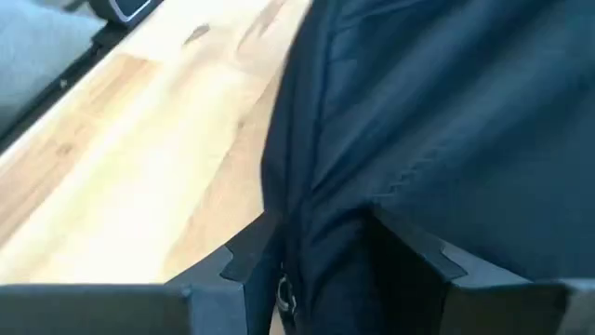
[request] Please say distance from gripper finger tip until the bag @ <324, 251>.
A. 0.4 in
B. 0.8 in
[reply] A. 0.4 in
